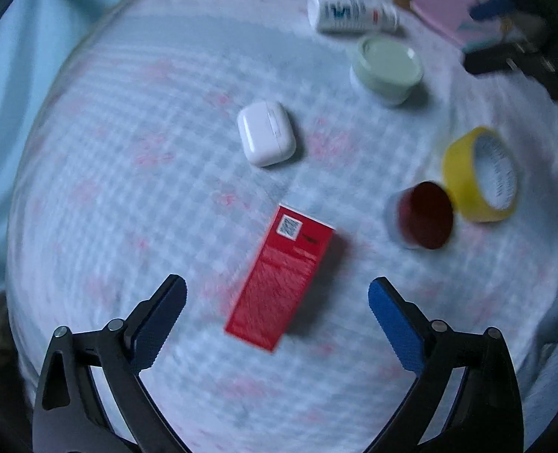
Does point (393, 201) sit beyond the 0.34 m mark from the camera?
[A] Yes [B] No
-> [B] No
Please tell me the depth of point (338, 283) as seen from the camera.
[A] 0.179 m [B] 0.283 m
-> [A] 0.179 m
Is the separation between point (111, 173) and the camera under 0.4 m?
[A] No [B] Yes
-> [B] Yes
